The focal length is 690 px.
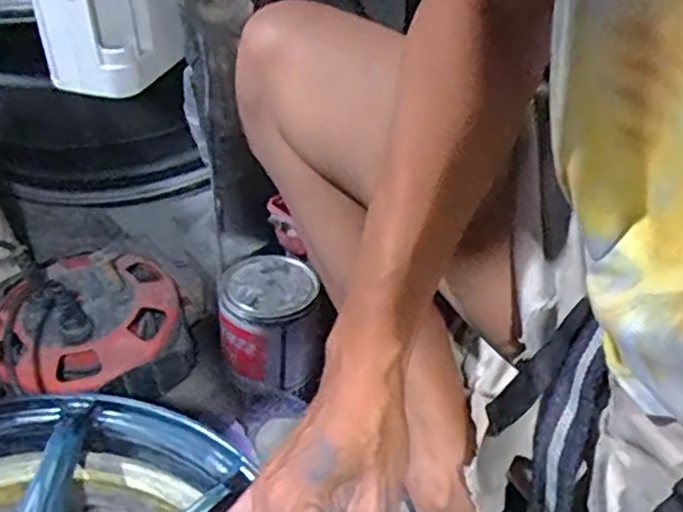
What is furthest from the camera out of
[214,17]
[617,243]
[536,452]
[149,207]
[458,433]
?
[149,207]

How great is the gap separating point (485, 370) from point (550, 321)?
0.510ft

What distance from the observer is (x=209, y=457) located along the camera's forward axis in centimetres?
45.6

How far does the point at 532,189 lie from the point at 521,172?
1.3 cm

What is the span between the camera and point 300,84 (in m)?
0.501

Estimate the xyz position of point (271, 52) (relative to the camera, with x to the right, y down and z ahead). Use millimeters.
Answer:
(-51, -148, 499)

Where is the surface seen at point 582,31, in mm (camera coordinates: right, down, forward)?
(102, -95, 300)

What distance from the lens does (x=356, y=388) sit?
0.377 m

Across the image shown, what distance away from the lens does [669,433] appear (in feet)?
1.030

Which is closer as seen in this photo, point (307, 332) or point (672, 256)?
point (672, 256)

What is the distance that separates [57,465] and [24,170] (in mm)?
631

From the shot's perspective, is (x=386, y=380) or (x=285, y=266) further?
(x=285, y=266)

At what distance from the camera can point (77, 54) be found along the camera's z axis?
1.985 feet

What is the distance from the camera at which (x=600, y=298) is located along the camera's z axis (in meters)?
0.354

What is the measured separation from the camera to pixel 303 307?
0.681 m

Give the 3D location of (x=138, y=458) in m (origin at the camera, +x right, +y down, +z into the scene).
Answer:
(-0.144, 0.144, 0.479)

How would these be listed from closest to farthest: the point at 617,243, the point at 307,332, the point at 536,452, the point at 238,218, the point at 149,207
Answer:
1. the point at 617,243
2. the point at 536,452
3. the point at 307,332
4. the point at 238,218
5. the point at 149,207

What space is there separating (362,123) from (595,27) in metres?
0.222

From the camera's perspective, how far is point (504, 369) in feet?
1.848

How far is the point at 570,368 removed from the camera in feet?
1.302

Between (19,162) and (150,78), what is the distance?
392 millimetres

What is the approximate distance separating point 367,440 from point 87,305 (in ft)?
1.470

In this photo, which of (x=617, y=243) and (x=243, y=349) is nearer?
(x=617, y=243)
